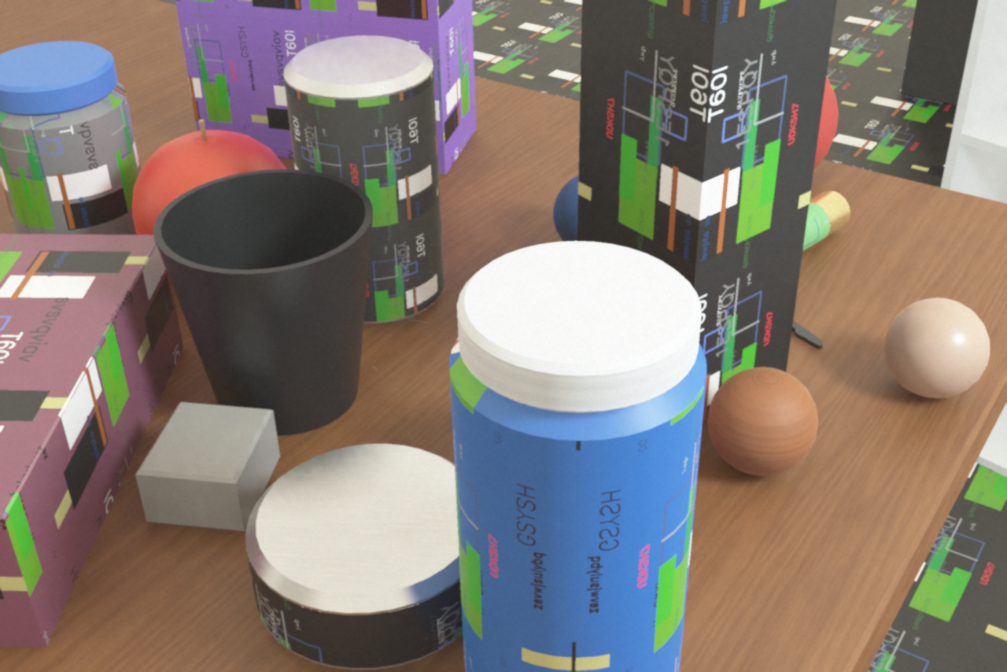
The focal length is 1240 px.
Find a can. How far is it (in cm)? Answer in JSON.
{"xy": [359, 557], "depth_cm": 41.3}
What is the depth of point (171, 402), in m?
0.544
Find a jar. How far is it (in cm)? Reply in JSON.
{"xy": [66, 141], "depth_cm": 60.0}
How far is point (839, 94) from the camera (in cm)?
298.4
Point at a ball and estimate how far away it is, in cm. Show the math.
Location: (762, 421)
Endpoints: (723, 382), (801, 460)
Span in pixels = √((801 − 723)² + (460 − 382)²) = 110 px
Physical span ≈ 4.2 cm
Depth = focal length × physical span / span in pixels = 1240 × 4.2 / 110 = 47.3 cm
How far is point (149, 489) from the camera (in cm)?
46.9
